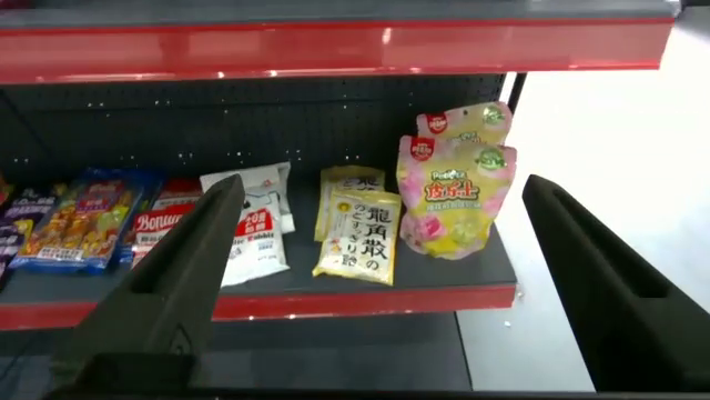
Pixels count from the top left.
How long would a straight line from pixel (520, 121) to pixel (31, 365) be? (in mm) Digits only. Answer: 1985
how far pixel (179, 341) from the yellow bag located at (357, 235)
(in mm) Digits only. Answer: 556
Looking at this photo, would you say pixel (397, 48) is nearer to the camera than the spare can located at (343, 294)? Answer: Not visible
